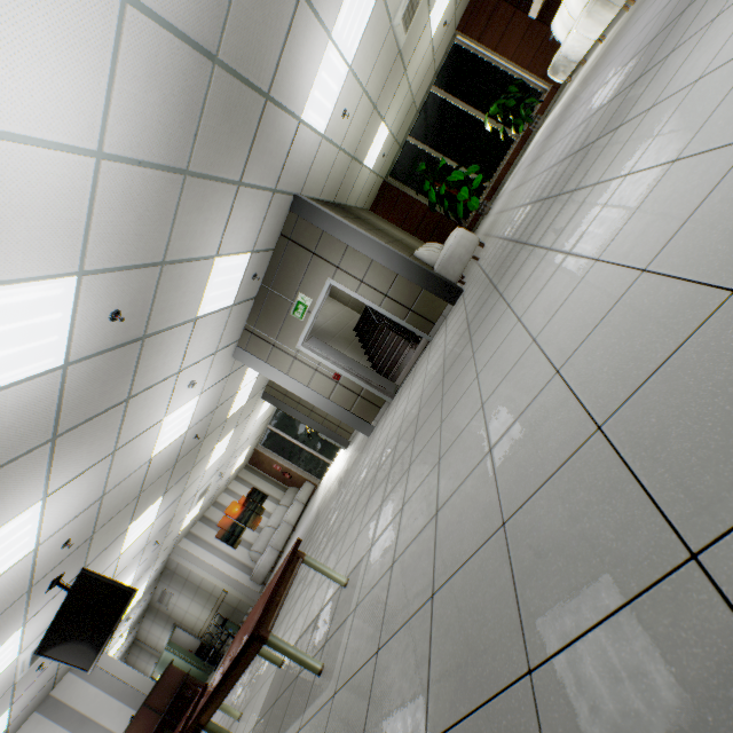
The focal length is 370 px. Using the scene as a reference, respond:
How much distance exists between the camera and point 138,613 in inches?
492

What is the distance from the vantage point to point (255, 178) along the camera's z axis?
4.86 metres

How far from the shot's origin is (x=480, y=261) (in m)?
6.23

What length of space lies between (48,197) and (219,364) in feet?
15.7

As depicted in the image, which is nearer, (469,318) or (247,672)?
(469,318)

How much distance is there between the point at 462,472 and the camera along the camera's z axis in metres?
2.01

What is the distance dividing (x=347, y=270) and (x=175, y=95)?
3689 millimetres

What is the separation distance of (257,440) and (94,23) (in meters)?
14.8

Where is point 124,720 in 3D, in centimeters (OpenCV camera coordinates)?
(-574, 840, 869)

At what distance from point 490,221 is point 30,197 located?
818 centimetres

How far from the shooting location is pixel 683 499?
0.79 meters

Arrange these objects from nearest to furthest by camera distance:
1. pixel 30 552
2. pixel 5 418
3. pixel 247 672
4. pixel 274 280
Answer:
pixel 5 418 → pixel 30 552 → pixel 247 672 → pixel 274 280

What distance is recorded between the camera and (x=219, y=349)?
6.84 m

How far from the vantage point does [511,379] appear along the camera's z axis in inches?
81.8

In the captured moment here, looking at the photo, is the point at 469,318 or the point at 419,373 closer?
the point at 469,318

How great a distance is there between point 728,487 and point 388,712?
1.43 m

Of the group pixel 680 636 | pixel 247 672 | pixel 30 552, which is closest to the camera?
pixel 680 636

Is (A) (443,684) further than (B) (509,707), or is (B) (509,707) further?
(A) (443,684)

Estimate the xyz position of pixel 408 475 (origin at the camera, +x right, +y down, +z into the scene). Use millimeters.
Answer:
(345, 902, 3021)

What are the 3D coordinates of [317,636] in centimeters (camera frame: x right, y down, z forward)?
(-39, 216, 293)

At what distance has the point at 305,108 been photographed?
16.6 ft

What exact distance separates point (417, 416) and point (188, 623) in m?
14.8

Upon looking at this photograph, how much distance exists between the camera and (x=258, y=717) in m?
3.30
